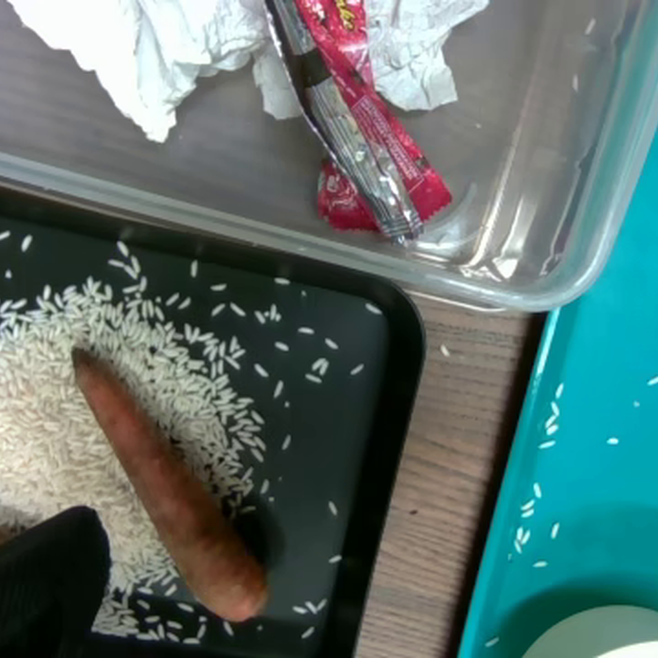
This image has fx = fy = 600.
Question: In the left-right direction, how far is the orange-brown stick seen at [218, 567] from the fingers?
Answer: Left by 67mm

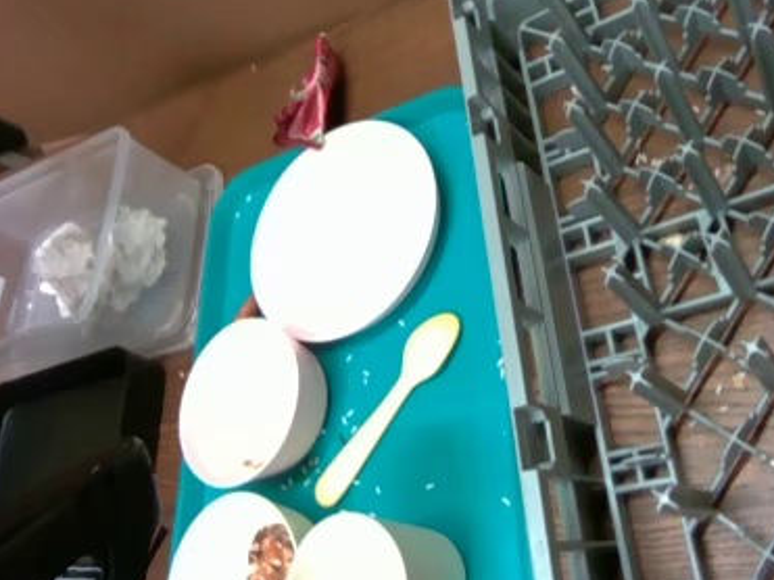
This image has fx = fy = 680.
Question: In the left-right direction, how far is the grey dish rack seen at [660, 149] from the fingers?
Answer: Right by 119mm

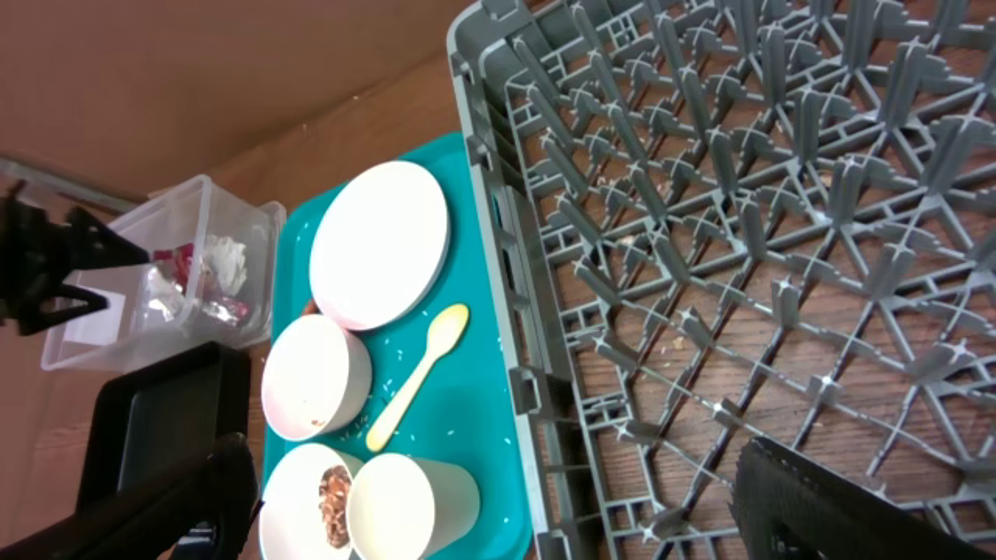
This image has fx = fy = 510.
Question: In the left-right direction, how far is the grey dish rack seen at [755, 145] from the fingers?
Answer: Right by 189mm

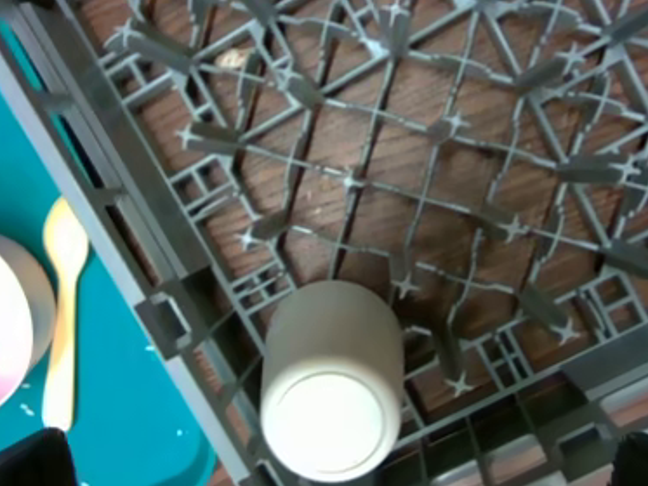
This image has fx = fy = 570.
Question: In the left-right direction, how far is the pale yellow spoon from the fingers?
Answer: Left by 171mm

